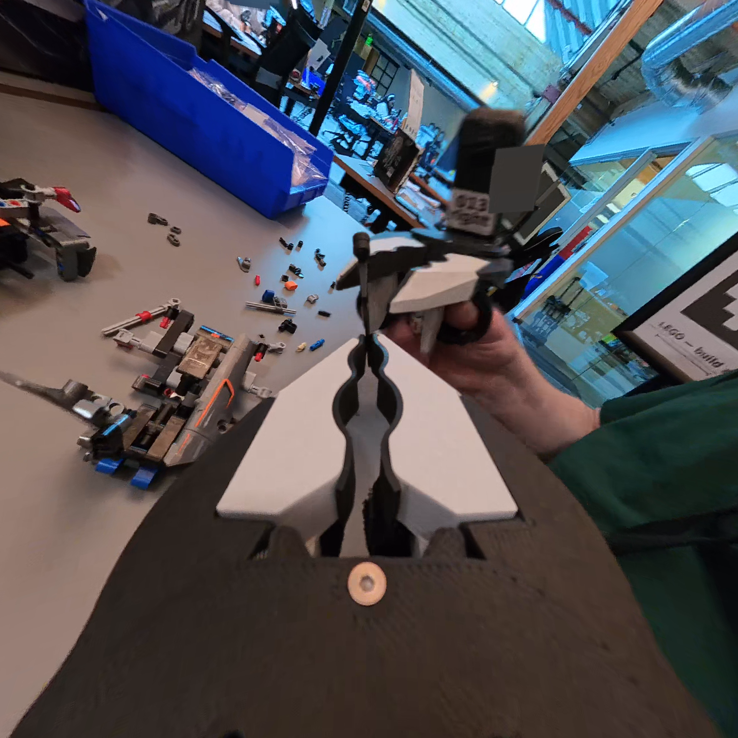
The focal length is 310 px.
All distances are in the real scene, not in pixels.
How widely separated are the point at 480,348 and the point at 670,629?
192mm

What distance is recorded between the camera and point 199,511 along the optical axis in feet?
0.208

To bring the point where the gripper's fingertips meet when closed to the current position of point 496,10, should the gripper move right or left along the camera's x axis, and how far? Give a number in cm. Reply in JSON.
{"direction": "right", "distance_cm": 189.5}

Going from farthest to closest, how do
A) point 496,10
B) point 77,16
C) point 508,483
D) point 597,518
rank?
point 496,10 > point 77,16 > point 597,518 > point 508,483

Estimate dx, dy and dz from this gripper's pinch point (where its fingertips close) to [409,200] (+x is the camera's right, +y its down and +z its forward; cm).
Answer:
(23.4, -96.6, 165.5)

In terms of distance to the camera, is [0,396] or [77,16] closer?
[0,396]

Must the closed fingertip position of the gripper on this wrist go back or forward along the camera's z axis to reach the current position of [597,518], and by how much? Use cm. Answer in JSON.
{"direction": "forward", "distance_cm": 7.9}

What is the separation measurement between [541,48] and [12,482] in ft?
23.591

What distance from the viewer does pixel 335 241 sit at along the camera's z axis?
56.5cm

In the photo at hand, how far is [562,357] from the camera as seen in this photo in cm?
415.5

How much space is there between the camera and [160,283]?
270mm

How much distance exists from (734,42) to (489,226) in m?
4.675

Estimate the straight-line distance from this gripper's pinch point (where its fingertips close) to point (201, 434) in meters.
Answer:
0.114

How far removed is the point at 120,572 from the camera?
0.054 m

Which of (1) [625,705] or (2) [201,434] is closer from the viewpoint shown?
(1) [625,705]

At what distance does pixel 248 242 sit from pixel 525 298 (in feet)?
15.347

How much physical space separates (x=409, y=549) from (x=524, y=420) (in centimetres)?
17.1

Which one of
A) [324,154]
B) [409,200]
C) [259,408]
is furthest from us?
[409,200]

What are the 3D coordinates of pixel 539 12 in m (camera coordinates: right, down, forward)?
(2.464, -5.153, 4.475)

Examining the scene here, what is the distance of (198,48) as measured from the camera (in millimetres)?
532

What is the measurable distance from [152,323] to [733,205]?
4.360 metres

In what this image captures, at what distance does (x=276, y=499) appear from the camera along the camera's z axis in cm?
6.6

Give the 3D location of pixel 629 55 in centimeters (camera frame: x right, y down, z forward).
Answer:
(344.1, -414.2, 409.1)

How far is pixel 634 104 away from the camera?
4706mm

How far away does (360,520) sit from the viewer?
22.5 cm

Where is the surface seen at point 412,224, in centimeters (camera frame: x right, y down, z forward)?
(22.6, -75.6, 161.8)

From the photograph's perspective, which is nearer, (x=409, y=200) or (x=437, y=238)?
(x=437, y=238)
